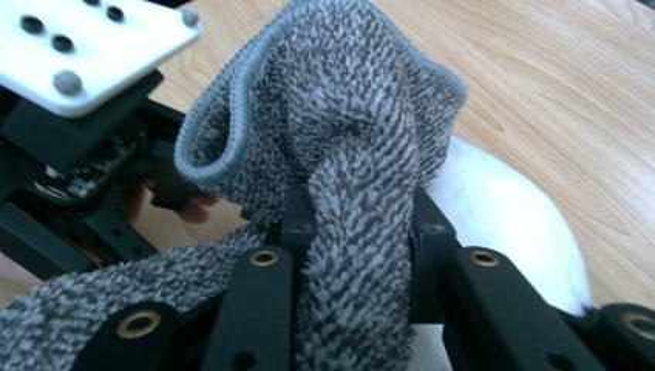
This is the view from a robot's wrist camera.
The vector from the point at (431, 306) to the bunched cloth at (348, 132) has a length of 45 millimetres.
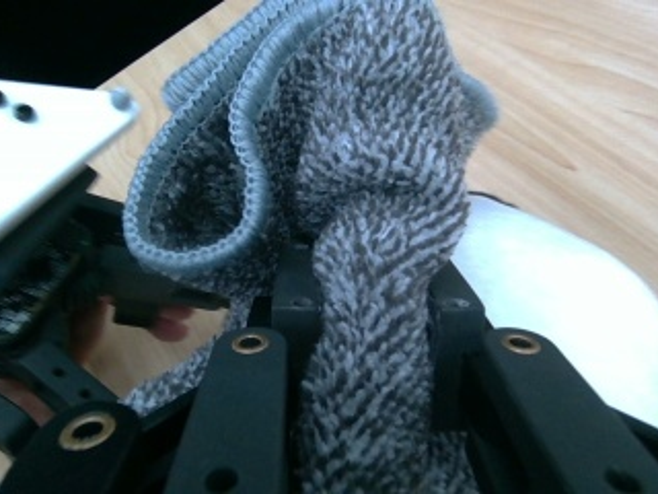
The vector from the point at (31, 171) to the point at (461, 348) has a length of 100 millimetres.
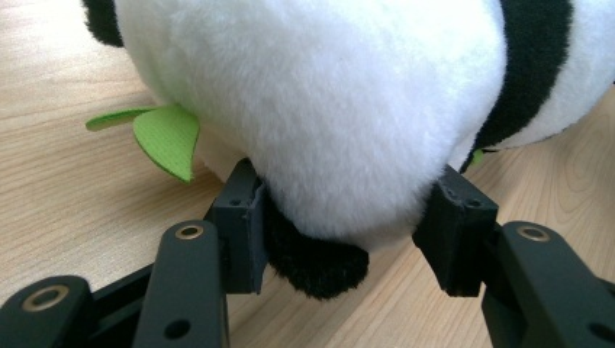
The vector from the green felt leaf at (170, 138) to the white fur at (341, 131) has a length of 47 millimetres.
